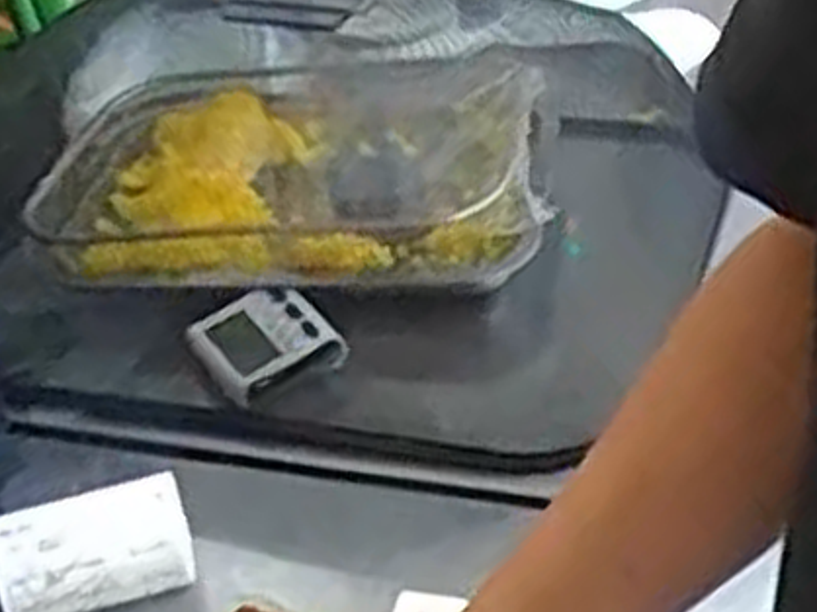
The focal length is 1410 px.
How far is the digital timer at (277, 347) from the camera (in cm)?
78.1
